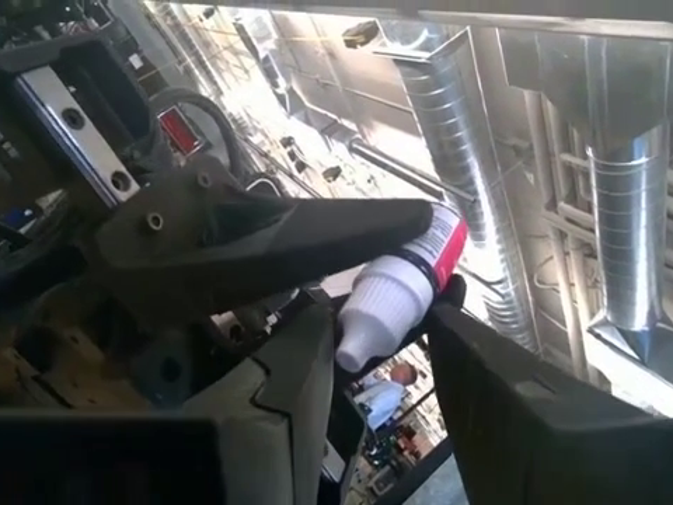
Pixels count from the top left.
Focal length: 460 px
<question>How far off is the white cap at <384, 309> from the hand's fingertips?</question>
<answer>My estimate: 9 millimeters.</answer>
